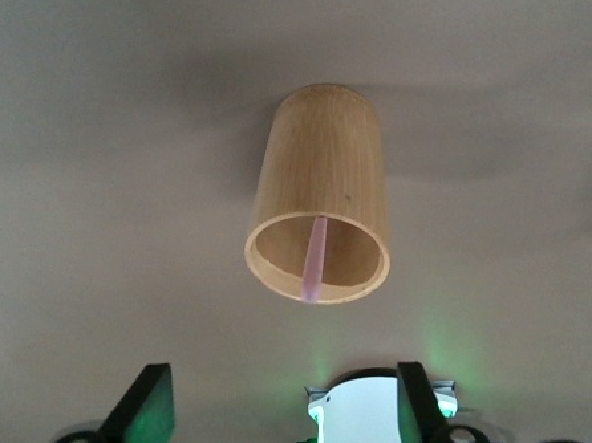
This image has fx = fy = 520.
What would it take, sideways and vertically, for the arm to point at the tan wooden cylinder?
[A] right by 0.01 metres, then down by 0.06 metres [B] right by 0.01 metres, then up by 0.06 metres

[B]

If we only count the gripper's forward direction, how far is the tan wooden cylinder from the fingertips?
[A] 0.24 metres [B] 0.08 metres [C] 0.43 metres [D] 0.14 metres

[D]

